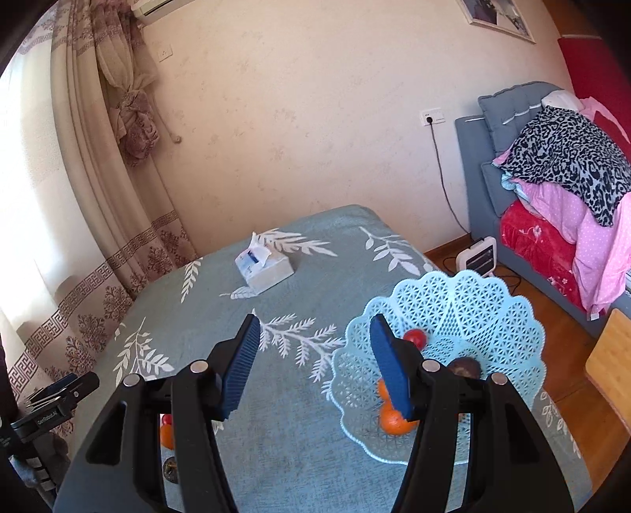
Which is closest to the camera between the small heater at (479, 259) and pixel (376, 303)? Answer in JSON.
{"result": "pixel (376, 303)"}
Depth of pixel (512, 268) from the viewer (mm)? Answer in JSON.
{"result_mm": 1091}
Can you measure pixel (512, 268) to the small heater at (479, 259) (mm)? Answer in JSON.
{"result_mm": 279}
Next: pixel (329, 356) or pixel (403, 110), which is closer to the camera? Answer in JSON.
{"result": "pixel (329, 356)"}
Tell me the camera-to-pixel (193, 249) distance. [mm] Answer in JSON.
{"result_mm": 1226}
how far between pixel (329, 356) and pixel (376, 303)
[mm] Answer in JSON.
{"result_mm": 96}
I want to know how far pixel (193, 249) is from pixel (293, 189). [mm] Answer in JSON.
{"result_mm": 637}
